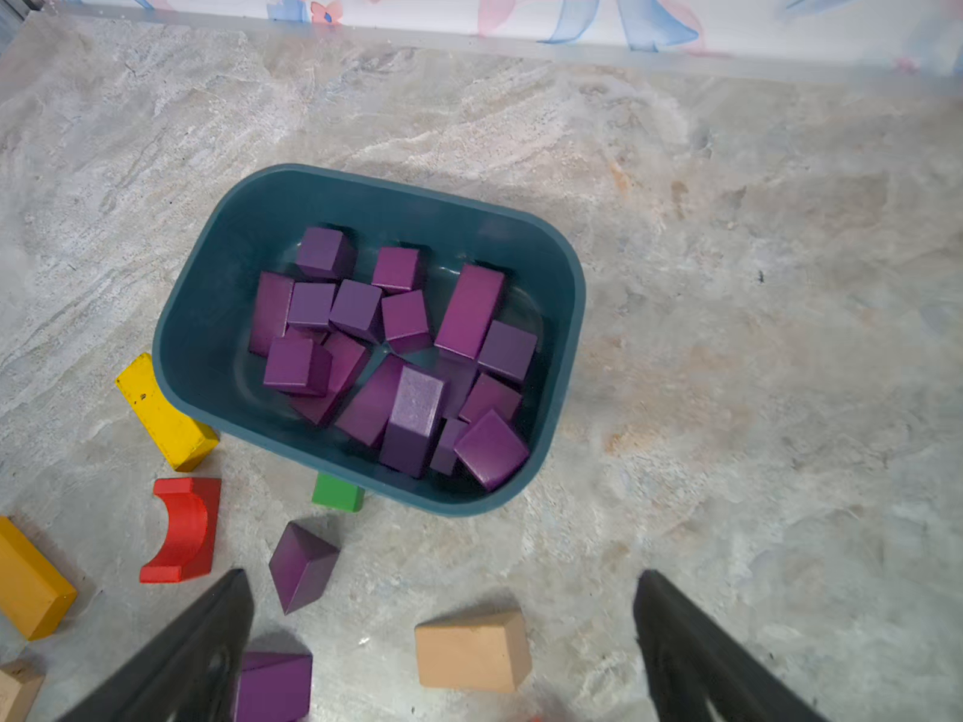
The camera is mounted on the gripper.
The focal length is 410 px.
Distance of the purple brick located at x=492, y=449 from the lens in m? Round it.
0.21 meters

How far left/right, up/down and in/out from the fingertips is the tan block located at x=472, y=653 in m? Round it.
right: 0.01 meters / down: 0.14 meters / forward: 0.07 meters

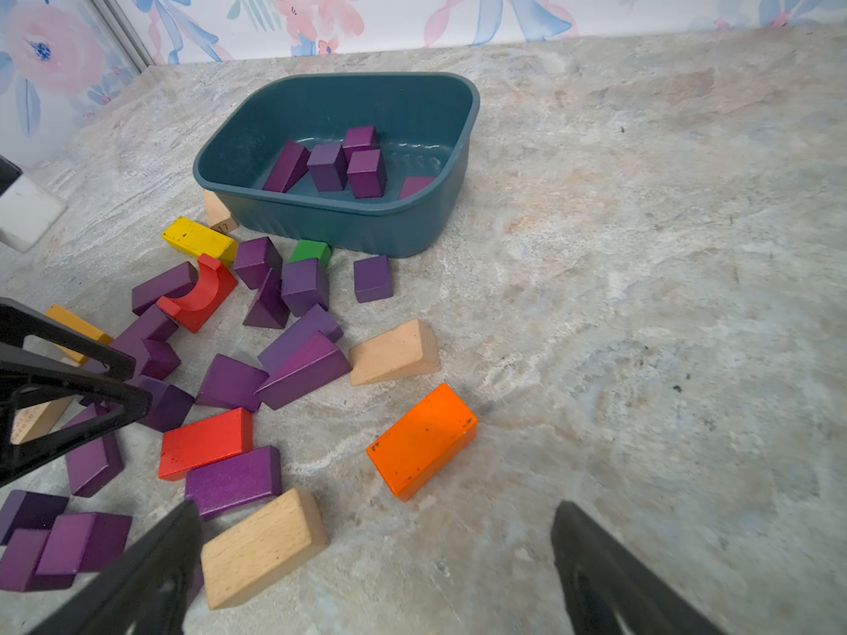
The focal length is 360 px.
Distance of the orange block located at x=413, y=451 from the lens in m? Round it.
0.22 meters

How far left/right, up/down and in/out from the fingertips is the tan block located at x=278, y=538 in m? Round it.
left: 0.06 meters / down: 0.12 meters / forward: 0.07 meters

